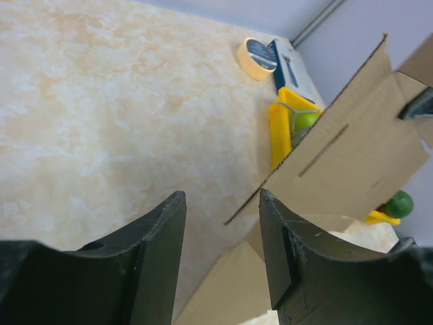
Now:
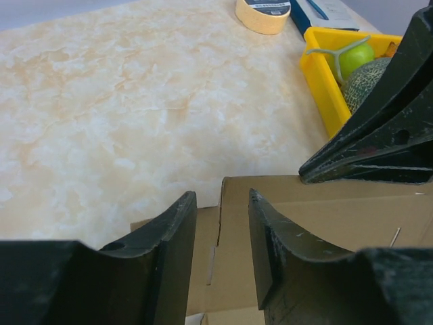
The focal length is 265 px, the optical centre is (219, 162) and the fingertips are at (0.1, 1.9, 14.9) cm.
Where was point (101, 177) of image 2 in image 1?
[102, 127]
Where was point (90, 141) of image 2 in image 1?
[101, 98]
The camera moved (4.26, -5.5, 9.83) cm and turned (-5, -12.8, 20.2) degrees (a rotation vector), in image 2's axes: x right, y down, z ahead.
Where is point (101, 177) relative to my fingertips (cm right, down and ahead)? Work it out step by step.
Match in image 1: (102, 127)
Lens distortion: small
With the camera's turn undone = (102, 127) rotated by (5, 12.8, -20.2) degrees = (157, 137)
Parallax in x = 157 - 101 = 56 px
Pixels from centre = 157 - 219 = -62 px
Depth = (focal length · move right - pixels from centre · move ahead) / parallax = (265 · 4.26 - (-62) · 9.83) / 56 = (1128.9 - (-609.46)) / 56 = 1738.36 / 56 = 31.0 cm
Right of the camera ≈ -14.0 cm
Down from the camera ≈ 1.7 cm
From the fingertips = (right, down, depth) - fingertips = (-14.0, 1.7, 31.0) - (0.1, 1.9, 14.9) = (-14.1, -0.2, 16.1) cm
Between the fingers? no
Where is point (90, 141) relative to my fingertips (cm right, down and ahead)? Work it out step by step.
Match in image 1: (101, 98)
Lens distortion: small
With the camera's turn undone = (101, 98) rotated by (5, 12.8, -20.2) degrees = (147, 112)
Parallax in x = 147 - 90 = 57 px
Pixels from centre = 147 - 219 = -72 px
Depth = (focal length · move right - pixels from centre · move ahead) / parallax = (265 · 4.26 - (-72) · 9.83) / 57 = (1128.9 - (-707.76)) / 57 = 1836.66 / 57 = 32.2 cm
Right of the camera = (x - centre x) · depth / focal length = (90 - 219) · 32.2 / 265 = -15.7 cm
Down from the camera = (y - centre y) · depth / focal length = (141 - 162) · 32.2 / 265 = -2.6 cm
From the fingertips = (right, down, depth) - fingertips = (-15.7, -2.6, 32.2) - (0.1, 1.9, 14.9) = (-15.8, -4.5, 17.3) cm
Between the fingers? no
